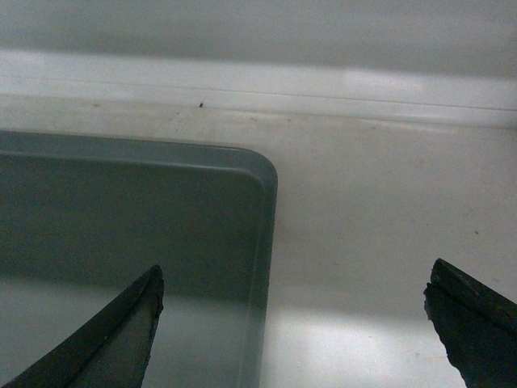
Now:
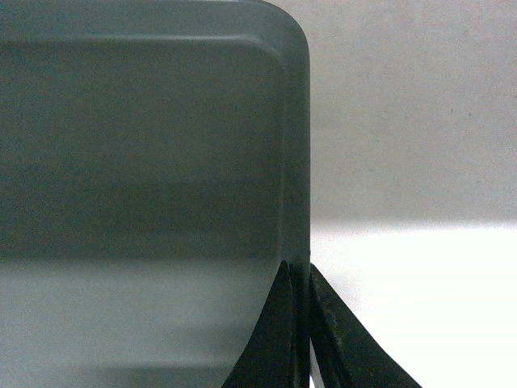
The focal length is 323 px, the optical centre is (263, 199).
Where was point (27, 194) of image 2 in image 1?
out of view
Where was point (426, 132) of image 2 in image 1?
[383, 227]
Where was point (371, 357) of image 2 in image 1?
on the gripper
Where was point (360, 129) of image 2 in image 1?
[321, 219]
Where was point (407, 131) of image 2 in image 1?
[365, 224]
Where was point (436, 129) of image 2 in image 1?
[392, 226]
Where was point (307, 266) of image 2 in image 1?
on the gripper
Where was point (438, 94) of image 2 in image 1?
[393, 197]
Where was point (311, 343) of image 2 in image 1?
on the gripper
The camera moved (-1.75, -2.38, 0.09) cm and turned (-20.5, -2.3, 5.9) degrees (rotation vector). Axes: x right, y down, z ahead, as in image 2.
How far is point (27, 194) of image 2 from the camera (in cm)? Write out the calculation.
Same point in image 1: out of view, so can't triangulate
Estimated depth ≈ 12.2 cm
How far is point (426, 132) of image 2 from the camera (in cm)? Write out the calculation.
Same point in image 1: (383, 227)
Lens distortion: small
Corrected for the turn = (383, 227) rotated by (20.5, 2.3, -5.9) degrees = (400, 95)
Disparity in y = 95 − 132 = -37 px
Pixels from centre = 95 − 199 = -104 px
Depth = (focal length × move down − pixels from centre × move ahead) / disparity = (323 × (-2.38) − (-104) × 0.09) / (-37) = (-768.74 − (-9.36)) / (-37) = -759.38 / (-37) = 20.5 cm
